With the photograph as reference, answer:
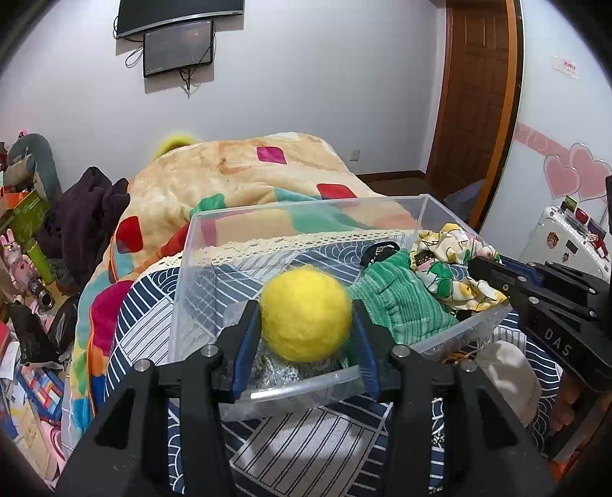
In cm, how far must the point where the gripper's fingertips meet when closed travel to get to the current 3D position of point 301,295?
2.9

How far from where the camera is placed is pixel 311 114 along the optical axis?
1383 mm

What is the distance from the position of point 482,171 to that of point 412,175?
0.768 metres

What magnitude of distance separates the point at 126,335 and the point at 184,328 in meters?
0.121

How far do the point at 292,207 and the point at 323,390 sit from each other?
156 mm

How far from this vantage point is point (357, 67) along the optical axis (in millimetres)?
1258

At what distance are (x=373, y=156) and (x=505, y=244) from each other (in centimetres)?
125.0

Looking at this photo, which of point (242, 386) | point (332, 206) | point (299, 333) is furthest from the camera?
point (332, 206)

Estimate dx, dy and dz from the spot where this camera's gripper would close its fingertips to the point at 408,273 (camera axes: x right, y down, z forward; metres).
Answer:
(0.069, -0.017, 0.019)

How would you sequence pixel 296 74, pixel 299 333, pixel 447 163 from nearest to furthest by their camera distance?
1. pixel 299 333
2. pixel 296 74
3. pixel 447 163

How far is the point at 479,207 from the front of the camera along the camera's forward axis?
104.1 cm

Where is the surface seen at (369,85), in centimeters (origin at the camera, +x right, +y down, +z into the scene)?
(45.8, -119.0, 138.0)

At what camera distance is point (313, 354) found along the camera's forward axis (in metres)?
0.103

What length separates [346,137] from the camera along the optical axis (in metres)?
1.599

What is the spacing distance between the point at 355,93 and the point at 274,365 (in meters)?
1.760

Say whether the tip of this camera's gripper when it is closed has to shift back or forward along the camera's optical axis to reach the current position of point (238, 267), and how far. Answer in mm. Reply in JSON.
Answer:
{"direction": "forward", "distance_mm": 112}

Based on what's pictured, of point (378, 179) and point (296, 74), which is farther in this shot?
point (378, 179)

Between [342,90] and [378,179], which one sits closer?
[342,90]

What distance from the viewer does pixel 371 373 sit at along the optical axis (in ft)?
0.236

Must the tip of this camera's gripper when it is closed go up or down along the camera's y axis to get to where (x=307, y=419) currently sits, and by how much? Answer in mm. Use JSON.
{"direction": "down", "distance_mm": 82}

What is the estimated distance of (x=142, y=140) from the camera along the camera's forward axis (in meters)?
1.015

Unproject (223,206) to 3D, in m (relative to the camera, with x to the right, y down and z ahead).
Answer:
(-0.177, -0.087, 0.472)

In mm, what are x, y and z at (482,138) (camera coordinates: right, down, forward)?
(1388, -868, 1330)

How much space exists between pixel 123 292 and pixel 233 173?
0.387m

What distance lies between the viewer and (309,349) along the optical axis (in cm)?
10.2

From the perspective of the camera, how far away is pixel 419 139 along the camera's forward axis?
1.880m

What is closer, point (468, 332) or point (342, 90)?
point (468, 332)
